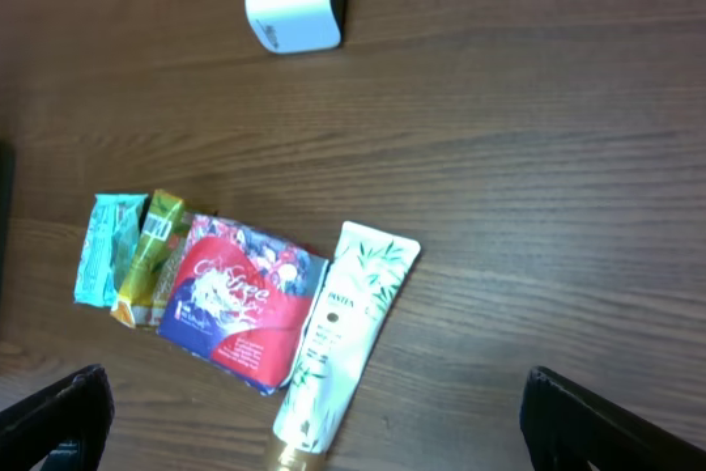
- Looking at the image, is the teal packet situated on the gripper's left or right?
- Left, that's it.
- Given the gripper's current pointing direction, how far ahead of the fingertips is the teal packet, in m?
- 0.350 m forward.
